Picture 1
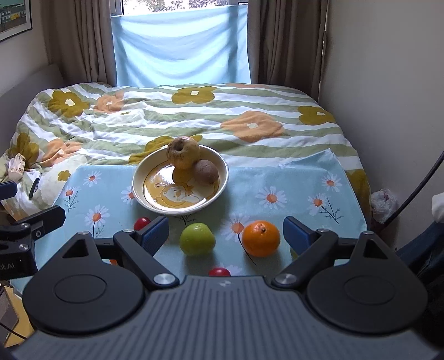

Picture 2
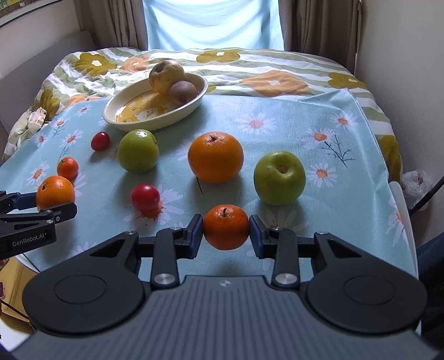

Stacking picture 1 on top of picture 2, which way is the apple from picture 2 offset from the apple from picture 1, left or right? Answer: right
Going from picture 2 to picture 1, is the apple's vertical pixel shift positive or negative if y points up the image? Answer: negative
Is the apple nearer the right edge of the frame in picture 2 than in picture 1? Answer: yes
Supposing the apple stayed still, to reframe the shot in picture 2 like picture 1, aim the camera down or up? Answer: up
